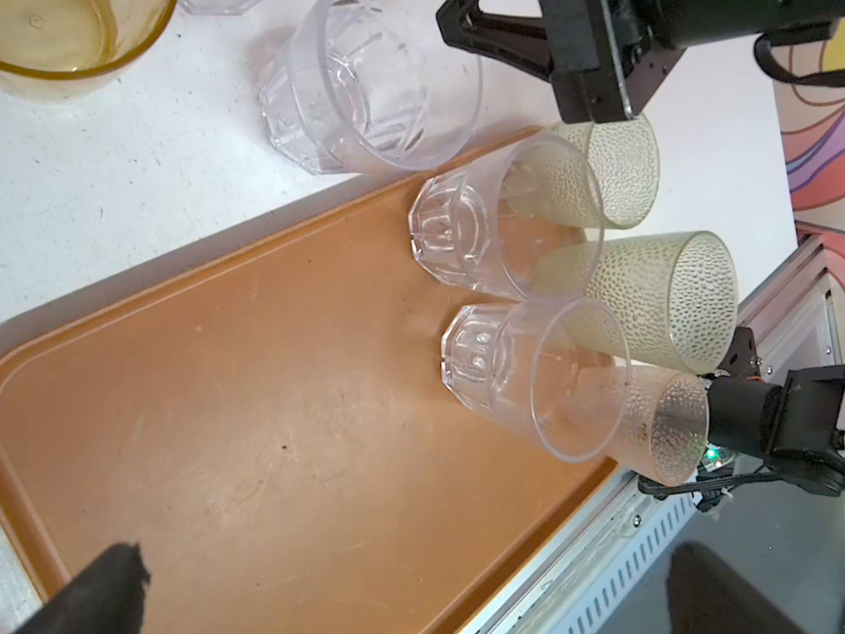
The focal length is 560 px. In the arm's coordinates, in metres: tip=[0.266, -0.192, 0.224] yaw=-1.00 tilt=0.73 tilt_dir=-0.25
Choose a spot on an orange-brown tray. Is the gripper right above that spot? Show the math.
Orange-brown tray: pixel (237, 425)
Where the gripper would land: (161, 379)
Offset right in the picture ≈ 0.037 m
Offset up in the picture ≈ -0.026 m
Picture right, in the arm's axes = (cos(yaw), sin(yaw)) = (cos(-1.00), sin(-1.00)) = (0.540, -0.841)
Picture up, in the arm's axes = (-sin(yaw), cos(yaw)) = (0.841, 0.540)
Move = offset right × picture right + offset up × picture up = 0.037 × (0.540, -0.841) + (-0.026) × (0.841, 0.540) = (-0.002, -0.045) m
New position = tip + move = (0.266, -0.192) + (-0.002, -0.045) = (0.264, -0.237) m
Distance to move = √((-0.002)² + (-0.045)²) = 0.045 m
Lined up (within 0.02 m)? 0.045 ≥ 0.02, so no
